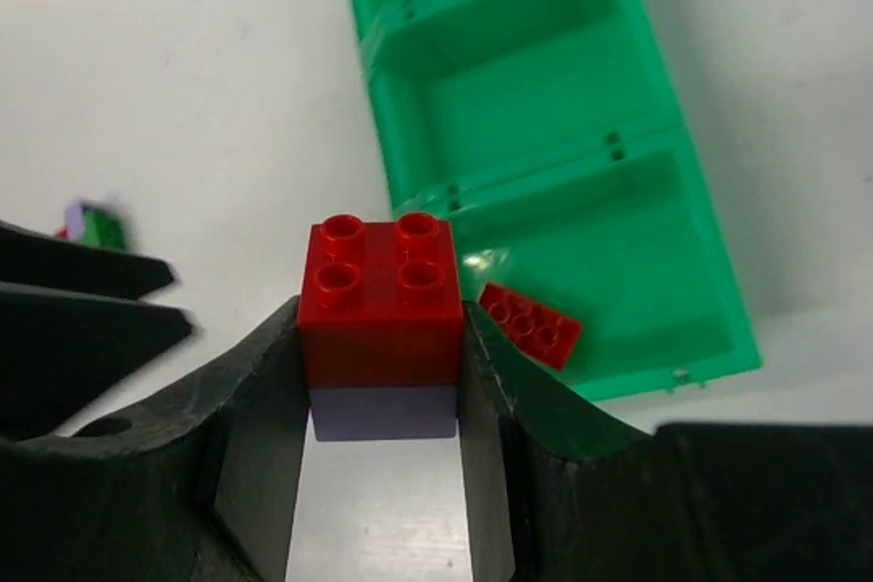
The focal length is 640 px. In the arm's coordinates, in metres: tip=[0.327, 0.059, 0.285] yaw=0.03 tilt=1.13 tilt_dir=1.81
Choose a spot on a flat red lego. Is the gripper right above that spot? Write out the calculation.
Flat red lego: at (530, 324)
Where the gripper would land: (385, 312)
Offset right in the image ≈ -0.022 m (as if seen from straight overhead; perspective puts the point's pixel right of the landing spot)
Offset up in the image ≈ 0.013 m
Image right, in the arm's axes = (cos(yaw), sin(yaw)) = (cos(0.03), sin(0.03)) = (1.000, 0.030)
Image up, in the arm's axes = (-sin(yaw), cos(yaw)) = (-0.030, 1.000)
Move = offset right * image right + offset up * image up = -0.022 * (1.000, 0.030) + 0.013 * (-0.030, 1.000) = (-0.022, 0.012) m
Goal = tip + move = (0.327, 0.059) + (-0.022, 0.012) = (0.305, 0.071) m
Length of the move = sqrt((-0.022)^2 + 0.012^2) = 0.025 m
Lined up (within 0.02 m)? 0.025 >= 0.02, so no
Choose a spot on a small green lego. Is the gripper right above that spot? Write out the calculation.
Small green lego: at (97, 224)
Where the gripper would land: (385, 312)
Offset right in the image ≈ -0.376 m
Offset up in the image ≈ 0.101 m
Image right, in the arm's axes = (cos(yaw), sin(yaw)) = (cos(0.03), sin(0.03)) = (1.000, 0.030)
Image up, in the arm's axes = (-sin(yaw), cos(yaw)) = (-0.030, 1.000)
Move = offset right * image right + offset up * image up = -0.376 * (1.000, 0.030) + 0.101 * (-0.030, 1.000) = (-0.379, 0.090) m
Goal = tip + move = (0.327, 0.059) + (-0.379, 0.090) = (-0.052, 0.149) m
Length of the move = sqrt((-0.379)^2 + 0.090^2) = 0.390 m
Lined up (within 0.02 m)? 0.390 >= 0.02, so no
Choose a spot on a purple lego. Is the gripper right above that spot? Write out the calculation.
Purple lego: at (383, 411)
Where the gripper would land: (385, 312)
Offset right in the image ≈ 0.003 m
Offset up in the image ≈ -0.022 m
Image right, in the arm's axes = (cos(yaw), sin(yaw)) = (cos(0.03), sin(0.03)) = (1.000, 0.030)
Image up, in the arm's axes = (-sin(yaw), cos(yaw)) = (-0.030, 1.000)
Move = offset right * image right + offset up * image up = 0.003 * (1.000, 0.030) + (-0.022) * (-0.030, 1.000) = (0.004, -0.022) m
Goal = tip + move = (0.327, 0.059) + (0.004, -0.022) = (0.331, 0.037) m
Length of the move = sqrt(0.004^2 + (-0.022)^2) = 0.022 m
Lined up (within 0.02 m)? 0.022 >= 0.02, so no
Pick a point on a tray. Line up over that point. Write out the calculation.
Tray: at (525, 60)
Where the gripper would land: (385, 312)
Offset right in the image ≈ -0.020 m (as if seen from straight overhead; perspective puts the point's pixel right of the landing spot)
Offset up in the image ≈ 0.186 m
Image right, in the arm's axes = (cos(yaw), sin(yaw)) = (cos(0.03), sin(0.03)) = (1.000, 0.030)
Image up, in the arm's axes = (-sin(yaw), cos(yaw)) = (-0.030, 1.000)
Move = offset right * image right + offset up * image up = -0.020 * (1.000, 0.030) + 0.186 * (-0.030, 1.000) = (-0.026, 0.185) m
Goal = tip + move = (0.327, 0.059) + (-0.026, 0.185) = (0.301, 0.244) m
Length of the move = sqrt((-0.026)^2 + 0.185^2) = 0.187 m
Lined up to begin with (within 0.02 m)? 0.187 >= 0.02, so no
